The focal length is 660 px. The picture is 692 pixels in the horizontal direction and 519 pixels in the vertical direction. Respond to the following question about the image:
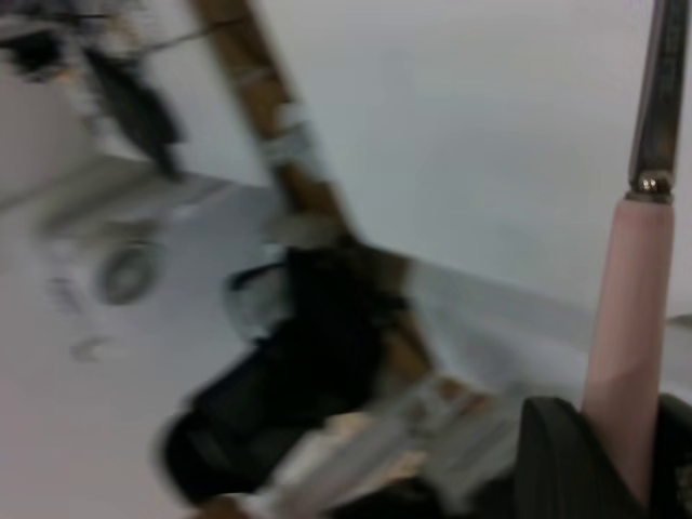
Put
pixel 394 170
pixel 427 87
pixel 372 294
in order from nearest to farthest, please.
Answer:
pixel 427 87 → pixel 394 170 → pixel 372 294

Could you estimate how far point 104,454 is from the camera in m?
2.41

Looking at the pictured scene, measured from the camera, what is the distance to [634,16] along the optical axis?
0.38 m

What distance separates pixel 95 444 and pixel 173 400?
306mm

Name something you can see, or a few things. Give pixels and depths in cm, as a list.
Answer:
- pink spoon (633, 315): 10.9 cm

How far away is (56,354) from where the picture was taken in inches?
91.56

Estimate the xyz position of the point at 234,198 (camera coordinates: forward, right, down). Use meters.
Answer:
(2.510, -0.404, -0.255)

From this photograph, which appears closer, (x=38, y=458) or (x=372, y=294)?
(x=372, y=294)

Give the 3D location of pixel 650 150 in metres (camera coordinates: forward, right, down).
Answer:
(0.116, 0.054, -0.020)

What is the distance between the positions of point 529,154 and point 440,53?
0.11 m

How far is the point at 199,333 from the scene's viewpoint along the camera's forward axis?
8.264ft

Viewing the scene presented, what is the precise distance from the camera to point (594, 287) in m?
0.54

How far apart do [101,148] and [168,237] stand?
0.38 m

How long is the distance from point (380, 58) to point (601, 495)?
0.56 meters

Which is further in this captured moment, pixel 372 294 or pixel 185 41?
pixel 372 294

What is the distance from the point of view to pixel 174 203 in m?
2.39

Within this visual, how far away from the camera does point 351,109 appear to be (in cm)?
70.0

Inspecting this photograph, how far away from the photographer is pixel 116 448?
7.972 ft
